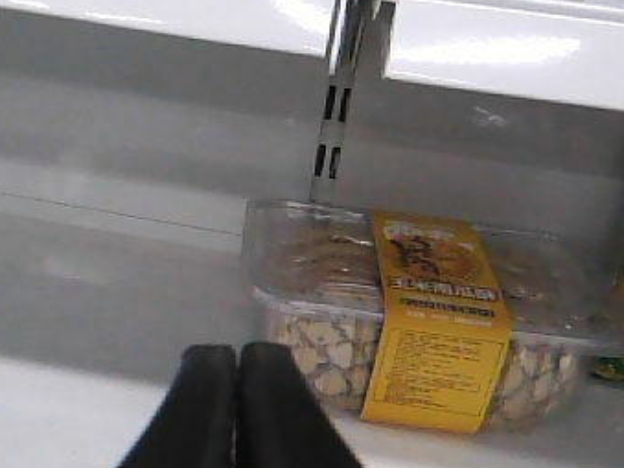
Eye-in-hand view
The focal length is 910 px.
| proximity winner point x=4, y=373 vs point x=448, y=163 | Point x=4, y=373 |
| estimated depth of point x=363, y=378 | 0.57 m |
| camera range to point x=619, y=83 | 0.31 m |
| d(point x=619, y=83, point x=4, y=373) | 0.42 m |
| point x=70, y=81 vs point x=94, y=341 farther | Point x=70, y=81 |
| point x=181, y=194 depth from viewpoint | 0.76 m |
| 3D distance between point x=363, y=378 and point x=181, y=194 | 0.27 m |
